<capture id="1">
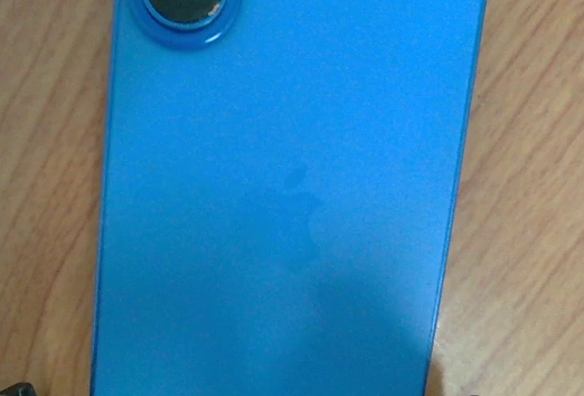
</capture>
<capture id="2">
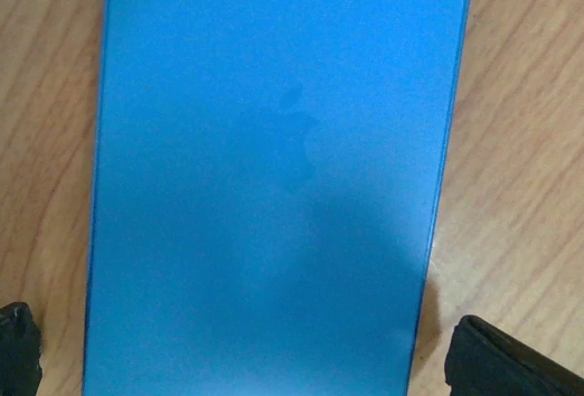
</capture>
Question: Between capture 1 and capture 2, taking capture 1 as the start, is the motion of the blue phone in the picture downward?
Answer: No

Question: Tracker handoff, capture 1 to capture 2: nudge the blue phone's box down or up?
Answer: Up

